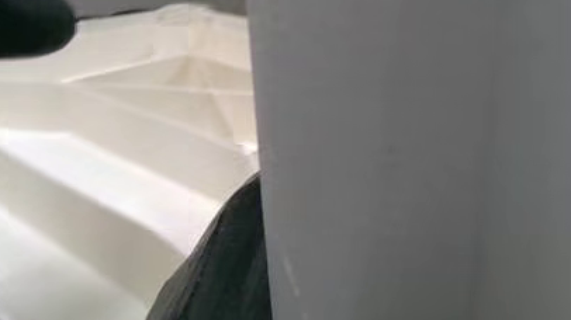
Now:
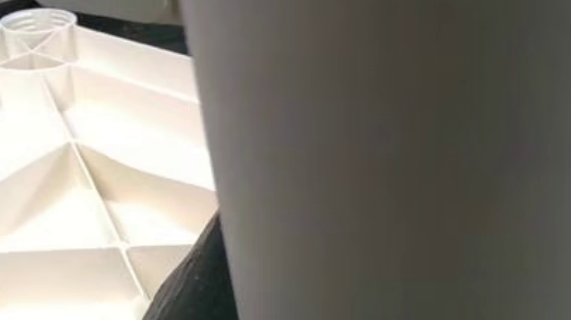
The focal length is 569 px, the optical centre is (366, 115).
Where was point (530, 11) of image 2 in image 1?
out of view
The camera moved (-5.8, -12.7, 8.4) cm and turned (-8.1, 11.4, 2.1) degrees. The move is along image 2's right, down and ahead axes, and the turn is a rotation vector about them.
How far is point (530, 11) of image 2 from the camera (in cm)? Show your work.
In image 1: out of view, so can't triangulate
Estimated depth ~ 4.6 cm
